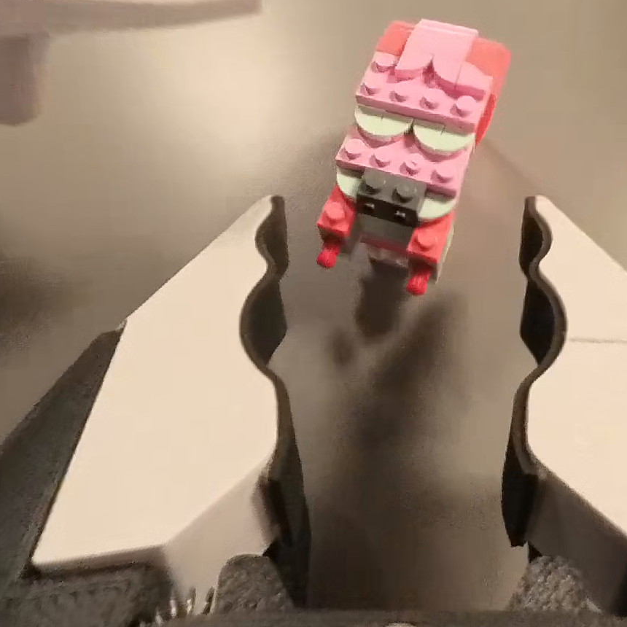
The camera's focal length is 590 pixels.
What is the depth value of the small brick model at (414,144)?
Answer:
About 14.3 centimetres
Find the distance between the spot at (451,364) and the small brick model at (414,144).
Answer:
About 6.1 centimetres
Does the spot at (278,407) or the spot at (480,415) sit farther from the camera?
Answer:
The spot at (480,415)
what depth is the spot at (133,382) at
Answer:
About 9.0 centimetres
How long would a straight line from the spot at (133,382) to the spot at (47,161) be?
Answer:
About 15.0 centimetres
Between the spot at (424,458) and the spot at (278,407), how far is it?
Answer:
About 8.2 centimetres
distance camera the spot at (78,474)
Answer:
About 7.8 centimetres
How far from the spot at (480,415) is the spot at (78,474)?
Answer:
About 10.5 centimetres
